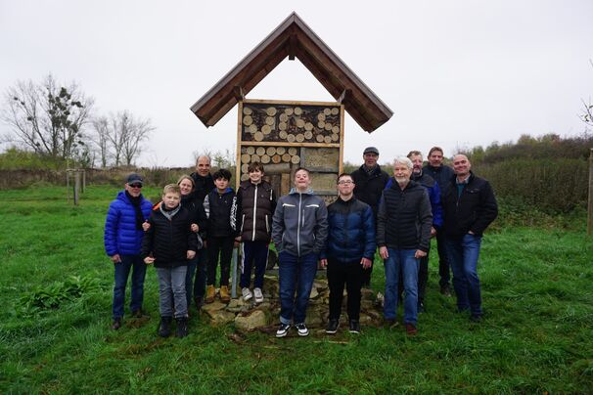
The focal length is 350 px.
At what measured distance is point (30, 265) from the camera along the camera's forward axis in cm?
760

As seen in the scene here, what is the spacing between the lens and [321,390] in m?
3.36

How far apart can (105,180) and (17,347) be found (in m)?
27.7

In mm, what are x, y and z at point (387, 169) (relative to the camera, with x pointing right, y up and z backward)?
(5322, 1622, -20375)

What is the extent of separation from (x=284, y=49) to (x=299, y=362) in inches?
194

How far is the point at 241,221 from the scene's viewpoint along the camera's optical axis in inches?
197

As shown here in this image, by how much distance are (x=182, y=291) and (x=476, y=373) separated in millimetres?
3533

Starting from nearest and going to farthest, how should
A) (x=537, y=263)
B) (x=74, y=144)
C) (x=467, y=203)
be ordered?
(x=467, y=203)
(x=537, y=263)
(x=74, y=144)

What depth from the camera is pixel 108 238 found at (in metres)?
4.64

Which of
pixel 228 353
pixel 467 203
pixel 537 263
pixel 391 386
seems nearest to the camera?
pixel 391 386

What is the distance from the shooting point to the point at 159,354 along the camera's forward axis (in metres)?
3.97

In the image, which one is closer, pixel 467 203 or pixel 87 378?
pixel 87 378

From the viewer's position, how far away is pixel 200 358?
3926 mm

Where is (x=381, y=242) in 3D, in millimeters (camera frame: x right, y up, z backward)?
(1101, -592, -4555)

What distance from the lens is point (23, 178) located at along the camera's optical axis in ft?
86.4

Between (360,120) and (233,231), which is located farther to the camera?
(360,120)

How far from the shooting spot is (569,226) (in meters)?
12.1

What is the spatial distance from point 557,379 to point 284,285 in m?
2.99

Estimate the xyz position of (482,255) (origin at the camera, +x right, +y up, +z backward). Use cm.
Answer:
(460, -144, -865)

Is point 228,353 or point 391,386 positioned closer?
point 391,386

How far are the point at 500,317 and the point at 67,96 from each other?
39787 millimetres

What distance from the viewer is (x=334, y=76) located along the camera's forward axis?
5.80 metres

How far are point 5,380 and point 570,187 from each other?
54.4 feet
